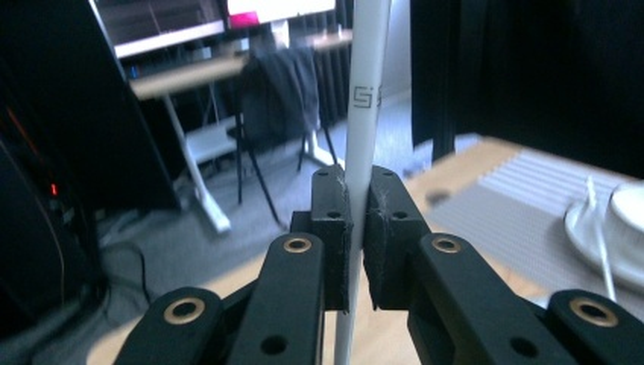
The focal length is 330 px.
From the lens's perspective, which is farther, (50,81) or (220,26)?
(220,26)

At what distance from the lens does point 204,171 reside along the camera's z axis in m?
2.072

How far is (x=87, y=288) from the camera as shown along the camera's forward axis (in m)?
1.343

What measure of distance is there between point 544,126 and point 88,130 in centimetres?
198.1

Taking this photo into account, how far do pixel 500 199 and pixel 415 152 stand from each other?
151.6cm

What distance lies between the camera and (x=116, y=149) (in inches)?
58.43

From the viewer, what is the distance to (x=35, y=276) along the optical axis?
45.93 inches

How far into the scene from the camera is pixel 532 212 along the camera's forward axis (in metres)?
0.507

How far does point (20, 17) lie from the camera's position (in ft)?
4.077

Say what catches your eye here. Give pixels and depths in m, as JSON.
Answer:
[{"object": "white chopstick", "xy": [365, 114], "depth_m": 0.084}]

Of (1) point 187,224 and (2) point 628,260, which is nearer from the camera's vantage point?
(2) point 628,260

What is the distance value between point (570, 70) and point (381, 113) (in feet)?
4.900

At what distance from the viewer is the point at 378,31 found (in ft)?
0.249

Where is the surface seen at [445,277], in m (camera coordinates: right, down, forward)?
(0.024, 0.018, 0.063)

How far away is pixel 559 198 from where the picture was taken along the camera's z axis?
0.525m

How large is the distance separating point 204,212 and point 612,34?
6.215 feet

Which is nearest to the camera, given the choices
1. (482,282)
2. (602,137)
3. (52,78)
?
(482,282)

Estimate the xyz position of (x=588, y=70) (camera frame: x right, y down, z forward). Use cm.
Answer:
(95.9, -40.5, 117.8)
